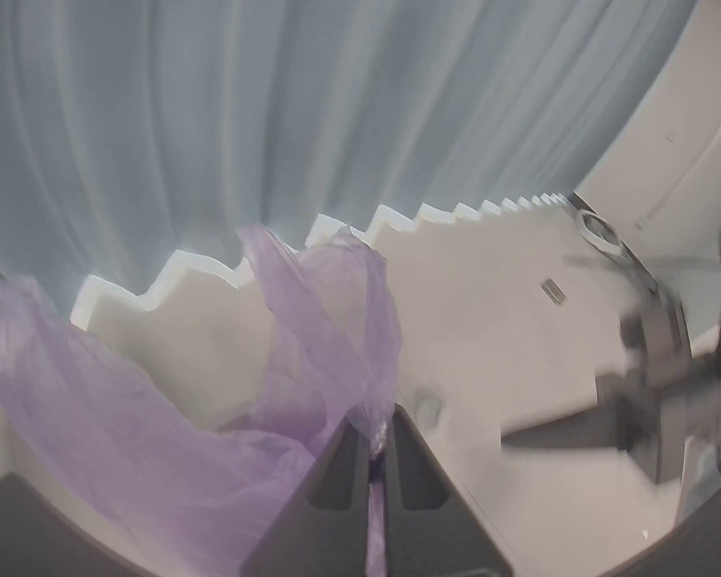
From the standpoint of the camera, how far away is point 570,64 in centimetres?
50.8

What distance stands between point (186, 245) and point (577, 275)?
1.51 metres

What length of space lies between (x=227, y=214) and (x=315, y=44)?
30.9cm

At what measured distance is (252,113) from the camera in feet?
1.13

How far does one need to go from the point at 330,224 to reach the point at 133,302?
511 millimetres

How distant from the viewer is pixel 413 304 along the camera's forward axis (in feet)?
2.17

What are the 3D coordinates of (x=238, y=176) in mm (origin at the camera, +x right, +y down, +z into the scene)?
(-205, -183, 395)

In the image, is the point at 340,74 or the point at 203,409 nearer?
the point at 340,74

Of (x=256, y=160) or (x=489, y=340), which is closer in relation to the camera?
(x=256, y=160)

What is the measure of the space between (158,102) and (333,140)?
0.958ft

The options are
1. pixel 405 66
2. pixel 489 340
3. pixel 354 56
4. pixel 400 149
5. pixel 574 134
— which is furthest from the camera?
pixel 574 134

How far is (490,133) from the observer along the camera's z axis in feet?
2.18

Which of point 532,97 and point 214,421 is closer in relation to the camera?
point 214,421

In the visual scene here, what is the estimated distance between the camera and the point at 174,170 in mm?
362

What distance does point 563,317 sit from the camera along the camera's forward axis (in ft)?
2.68

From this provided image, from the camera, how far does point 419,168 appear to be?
26.56 inches

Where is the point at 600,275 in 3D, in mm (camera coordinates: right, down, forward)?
(1321, -51, 1132)

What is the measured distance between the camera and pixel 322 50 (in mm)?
283

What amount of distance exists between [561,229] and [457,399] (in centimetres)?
133.3

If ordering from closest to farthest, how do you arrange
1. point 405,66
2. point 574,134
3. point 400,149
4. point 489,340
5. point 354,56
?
point 354,56 < point 405,66 < point 400,149 < point 489,340 < point 574,134

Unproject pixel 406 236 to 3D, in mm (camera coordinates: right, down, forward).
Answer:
(142, -161, 810)

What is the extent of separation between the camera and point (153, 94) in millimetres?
250

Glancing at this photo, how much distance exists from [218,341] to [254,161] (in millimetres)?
345
